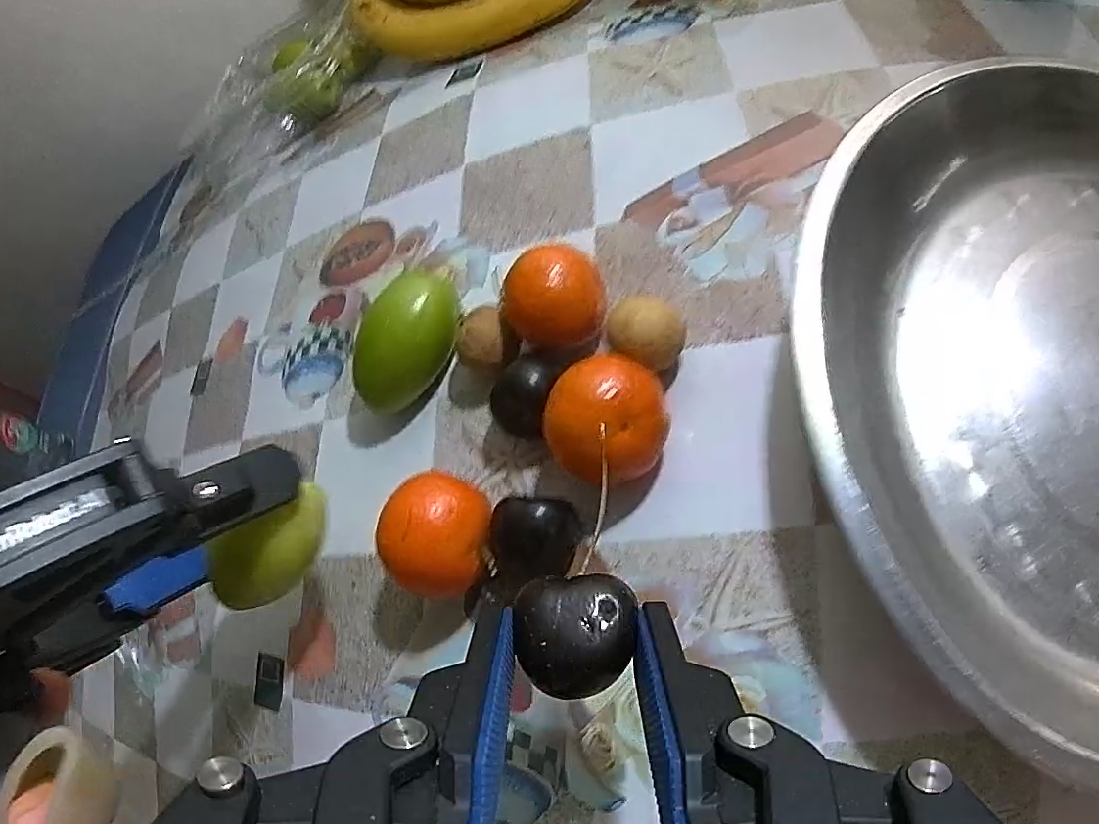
Seen by the camera, which item is not farther right, the dark fruit located at <572, 625> or the oblong green fruit located at <403, 343>?
Answer: The oblong green fruit.
Trading the positions of the dark fruit located at <572, 625> and the oblong green fruit located at <403, 343>, which of them, the dark fruit located at <572, 625> or the oblong green fruit located at <403, 343>, moves to the left?
Answer: The dark fruit.
Reading the picture as a north-up map, is the dark fruit located at <572, 625> further south than the dark cherry located at <518, 400>?
Answer: Yes.
To set a sponge in the same half of the image as the part of the wide steel bowl located at <1072, 334>, should the robot put it in the left or right half?
Answer: Right.
